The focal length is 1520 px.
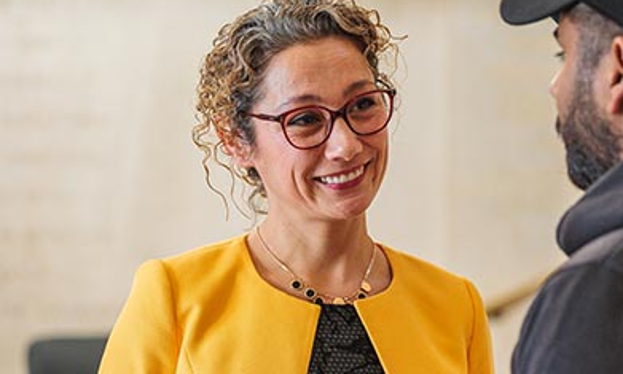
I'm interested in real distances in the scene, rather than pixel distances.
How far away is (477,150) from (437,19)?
0.59m

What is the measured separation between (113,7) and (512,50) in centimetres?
167

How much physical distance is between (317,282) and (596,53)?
699 mm

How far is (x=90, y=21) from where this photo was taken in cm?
631

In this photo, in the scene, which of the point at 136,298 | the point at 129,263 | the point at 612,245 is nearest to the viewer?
the point at 612,245

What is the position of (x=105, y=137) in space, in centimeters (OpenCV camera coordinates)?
(-84, -20, 630)

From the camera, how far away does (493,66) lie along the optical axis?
6.41 m

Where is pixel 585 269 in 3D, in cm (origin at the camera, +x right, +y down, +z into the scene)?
(23, 7, 127)

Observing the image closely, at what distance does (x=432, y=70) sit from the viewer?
21.4 feet

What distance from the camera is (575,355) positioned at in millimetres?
1246

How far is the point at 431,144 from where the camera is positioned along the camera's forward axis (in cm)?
651

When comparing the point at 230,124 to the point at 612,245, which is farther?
the point at 230,124

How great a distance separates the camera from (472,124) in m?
6.42

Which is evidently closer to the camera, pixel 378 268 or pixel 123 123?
pixel 378 268

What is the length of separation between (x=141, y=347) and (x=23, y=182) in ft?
14.7

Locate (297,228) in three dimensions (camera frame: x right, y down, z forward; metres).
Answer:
(-0.02, 0.05, 1.98)

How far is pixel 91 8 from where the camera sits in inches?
249

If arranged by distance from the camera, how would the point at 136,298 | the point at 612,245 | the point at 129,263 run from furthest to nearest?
the point at 129,263 → the point at 136,298 → the point at 612,245

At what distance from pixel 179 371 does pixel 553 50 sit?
15.2ft

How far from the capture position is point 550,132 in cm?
646

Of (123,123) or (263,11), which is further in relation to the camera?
(123,123)

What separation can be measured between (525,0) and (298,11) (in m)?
0.55

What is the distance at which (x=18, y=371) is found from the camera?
243 inches
